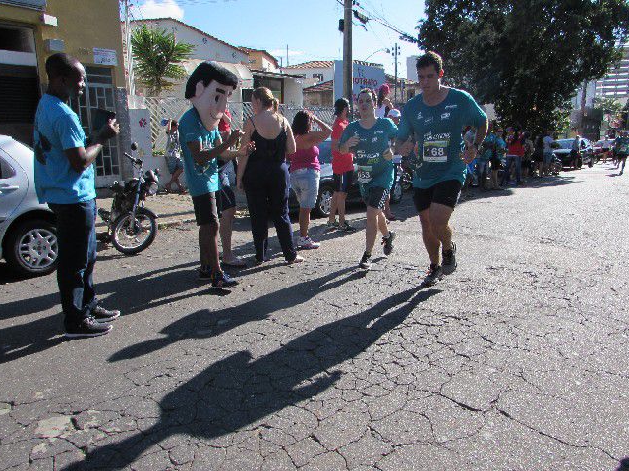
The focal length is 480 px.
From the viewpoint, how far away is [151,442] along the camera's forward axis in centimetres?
244

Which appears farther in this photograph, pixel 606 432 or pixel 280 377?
pixel 280 377

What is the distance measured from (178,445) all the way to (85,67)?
11.0 meters

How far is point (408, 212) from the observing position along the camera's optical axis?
9353 mm

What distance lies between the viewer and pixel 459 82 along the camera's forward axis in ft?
65.7

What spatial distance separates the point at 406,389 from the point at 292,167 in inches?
156

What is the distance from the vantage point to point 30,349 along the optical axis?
351cm

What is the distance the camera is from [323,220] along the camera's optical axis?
28.4 ft

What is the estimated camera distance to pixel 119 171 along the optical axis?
1208 cm

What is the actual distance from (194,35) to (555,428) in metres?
42.9

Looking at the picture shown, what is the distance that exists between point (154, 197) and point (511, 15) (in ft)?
45.5

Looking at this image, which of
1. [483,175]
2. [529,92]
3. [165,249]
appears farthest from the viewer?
[529,92]

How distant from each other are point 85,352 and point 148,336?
1.48ft

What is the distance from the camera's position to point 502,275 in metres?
5.12

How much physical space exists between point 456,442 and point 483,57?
18.8 m

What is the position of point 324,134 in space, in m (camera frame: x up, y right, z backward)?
(1.22, 0.12, -5.81)

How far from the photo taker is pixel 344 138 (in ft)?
18.1

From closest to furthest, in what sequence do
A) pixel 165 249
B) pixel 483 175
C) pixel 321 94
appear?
pixel 165 249 → pixel 483 175 → pixel 321 94

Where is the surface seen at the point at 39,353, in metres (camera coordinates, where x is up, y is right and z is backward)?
(-0.85, -1.97, -3.44)

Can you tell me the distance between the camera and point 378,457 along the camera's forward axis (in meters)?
2.32

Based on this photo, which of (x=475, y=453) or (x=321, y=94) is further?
(x=321, y=94)

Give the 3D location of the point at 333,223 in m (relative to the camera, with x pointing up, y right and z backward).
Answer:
(0.20, 0.31, -7.80)

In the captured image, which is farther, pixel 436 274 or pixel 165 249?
pixel 165 249
